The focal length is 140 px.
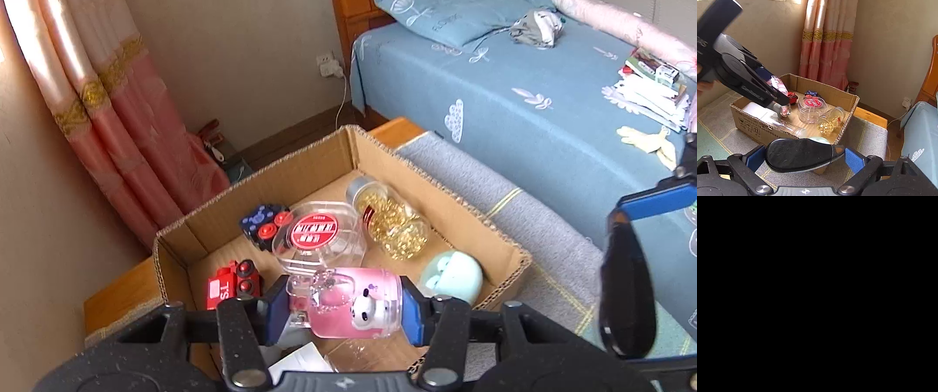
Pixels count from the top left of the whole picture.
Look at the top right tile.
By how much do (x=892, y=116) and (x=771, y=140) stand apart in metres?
1.43

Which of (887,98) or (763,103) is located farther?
(887,98)

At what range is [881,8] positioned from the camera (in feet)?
3.29

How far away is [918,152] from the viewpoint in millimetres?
629

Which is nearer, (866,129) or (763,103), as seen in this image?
(763,103)

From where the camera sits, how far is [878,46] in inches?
46.45

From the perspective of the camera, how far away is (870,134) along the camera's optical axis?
15.44 inches

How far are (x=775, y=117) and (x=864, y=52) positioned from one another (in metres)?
1.20

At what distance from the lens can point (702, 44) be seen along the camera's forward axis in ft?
0.31

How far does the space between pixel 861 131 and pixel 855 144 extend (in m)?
0.06

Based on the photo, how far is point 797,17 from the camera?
703 millimetres

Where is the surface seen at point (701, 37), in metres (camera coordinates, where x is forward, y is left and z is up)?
(0.089, 0.102, 0.060)

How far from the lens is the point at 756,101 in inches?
6.32

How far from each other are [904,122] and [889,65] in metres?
0.54

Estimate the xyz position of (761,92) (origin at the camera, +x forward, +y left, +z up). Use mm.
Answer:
(158, 66, 7)

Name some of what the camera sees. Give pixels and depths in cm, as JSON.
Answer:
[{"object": "grey-green blanket", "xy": [707, 129], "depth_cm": 30.4}, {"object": "box", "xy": [752, 125], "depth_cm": 28.0}, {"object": "black computer mouse", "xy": [799, 154], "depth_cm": 12.1}, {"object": "toy", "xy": [777, 84], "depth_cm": 23.8}]

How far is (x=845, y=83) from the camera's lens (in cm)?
130.6
